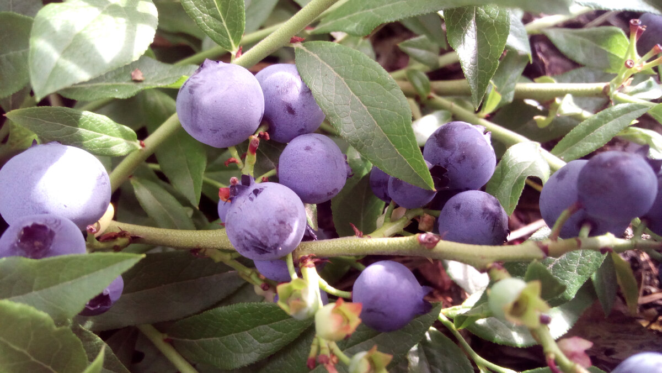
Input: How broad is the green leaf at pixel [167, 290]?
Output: 1.5 cm
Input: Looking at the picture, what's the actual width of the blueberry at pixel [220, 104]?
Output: 1.5 cm
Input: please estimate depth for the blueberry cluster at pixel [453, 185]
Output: 10.6 cm
